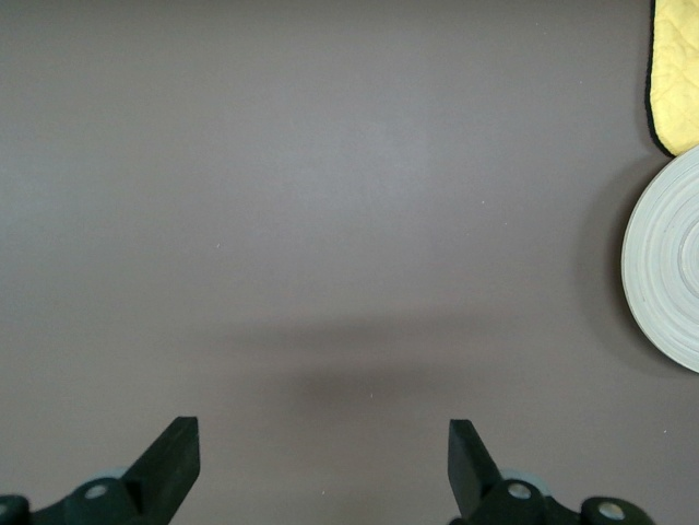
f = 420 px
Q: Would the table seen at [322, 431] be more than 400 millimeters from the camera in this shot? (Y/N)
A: Y.
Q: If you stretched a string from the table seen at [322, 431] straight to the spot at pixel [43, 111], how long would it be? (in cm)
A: About 54.7 centimeters.
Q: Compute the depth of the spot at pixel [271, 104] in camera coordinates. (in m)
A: About 0.526 meters.
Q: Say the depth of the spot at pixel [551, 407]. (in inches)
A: About 21.6 inches.
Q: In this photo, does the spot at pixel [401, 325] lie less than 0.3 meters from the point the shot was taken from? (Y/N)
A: N.
